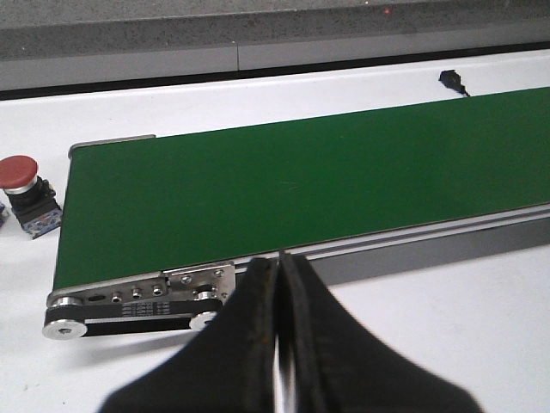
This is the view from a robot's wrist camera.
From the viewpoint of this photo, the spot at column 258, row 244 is 328 millimetres away.
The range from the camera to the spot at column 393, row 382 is 62 millimetres.
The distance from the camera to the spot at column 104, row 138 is 504 millimetres.
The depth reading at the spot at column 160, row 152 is 394 millimetres.
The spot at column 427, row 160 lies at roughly 394 millimetres from the camera.
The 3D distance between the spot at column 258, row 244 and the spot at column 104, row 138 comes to 278 millimetres.
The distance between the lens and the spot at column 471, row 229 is 361 millimetres.
